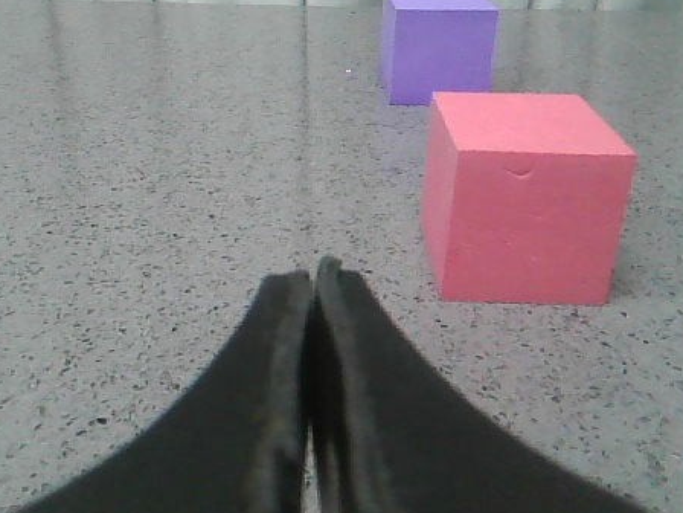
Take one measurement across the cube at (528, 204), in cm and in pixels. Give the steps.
Actual span ≈ 8.1 cm
Opposite edges: (525, 301), (532, 93)
Span in the image = √((532 - 525)² + (301 - 93)²) = 208 px
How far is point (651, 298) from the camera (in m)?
0.275
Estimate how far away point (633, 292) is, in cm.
27.9
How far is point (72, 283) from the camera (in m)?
0.278
